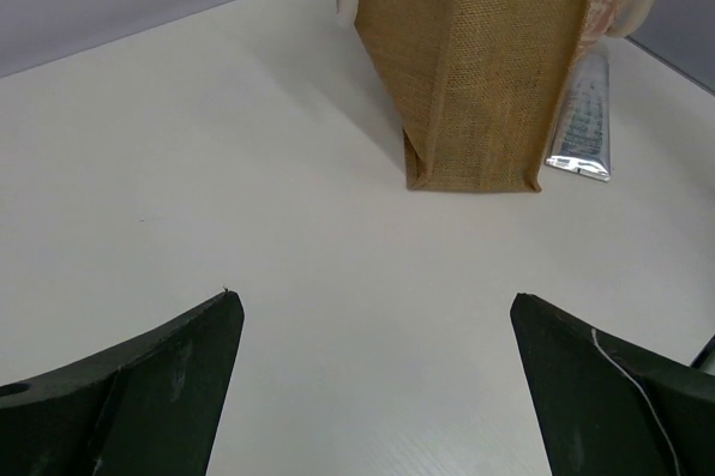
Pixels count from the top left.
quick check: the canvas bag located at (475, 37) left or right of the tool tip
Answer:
Right.
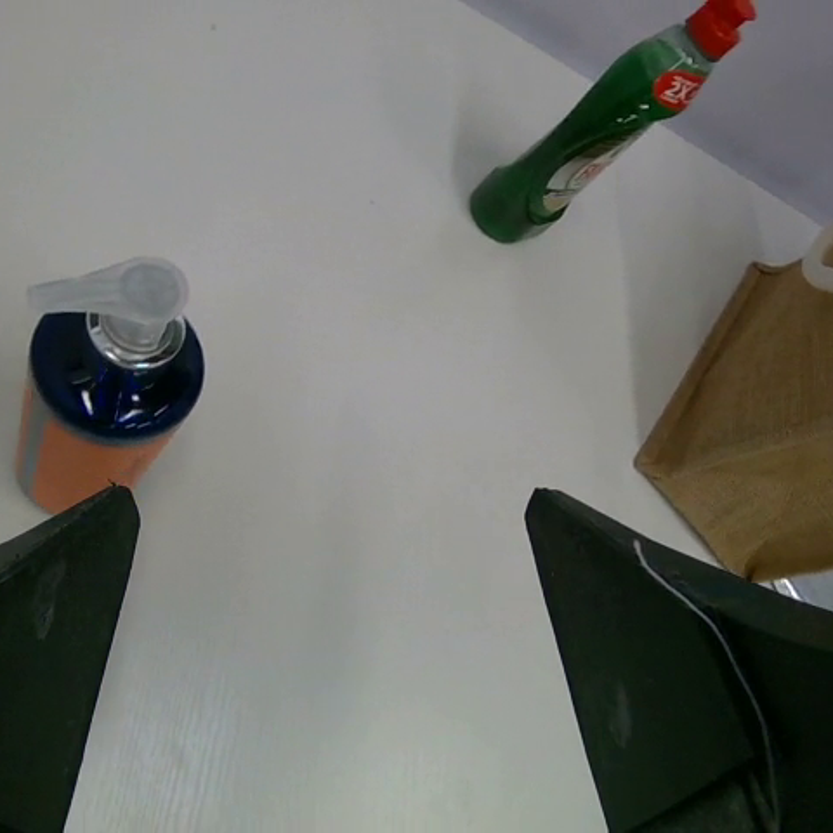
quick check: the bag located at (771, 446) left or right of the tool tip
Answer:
Right.
